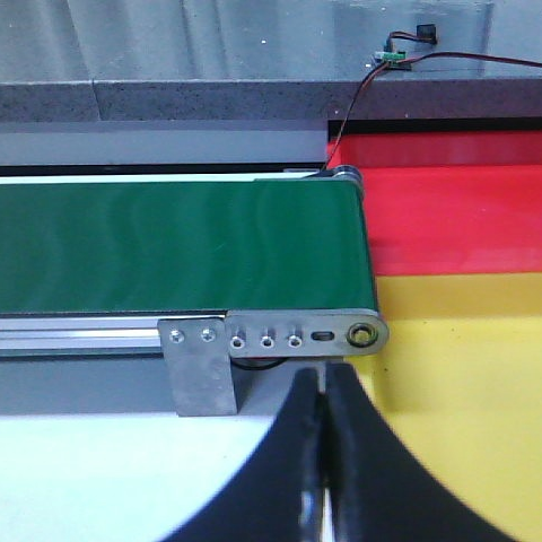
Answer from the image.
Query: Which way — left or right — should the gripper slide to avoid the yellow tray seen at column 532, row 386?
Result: left
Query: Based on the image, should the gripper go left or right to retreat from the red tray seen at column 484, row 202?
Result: left
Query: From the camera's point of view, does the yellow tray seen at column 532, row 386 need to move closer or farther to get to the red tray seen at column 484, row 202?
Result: farther
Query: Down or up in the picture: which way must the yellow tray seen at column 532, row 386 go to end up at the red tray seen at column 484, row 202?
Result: up
